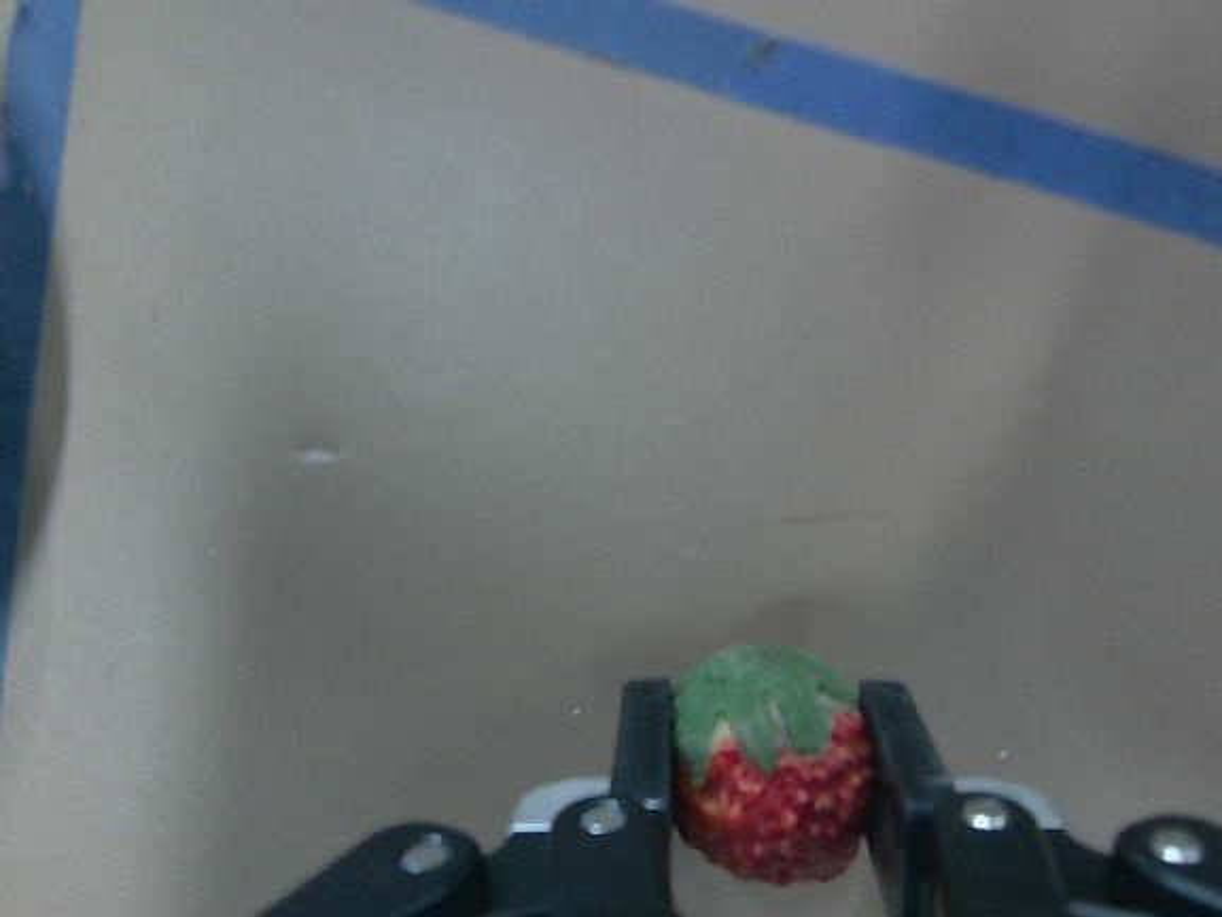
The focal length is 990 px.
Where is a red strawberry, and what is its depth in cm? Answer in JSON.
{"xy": [771, 733], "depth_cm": 13.7}
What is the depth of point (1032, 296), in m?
0.148
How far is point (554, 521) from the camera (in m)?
0.159
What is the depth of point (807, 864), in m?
0.136
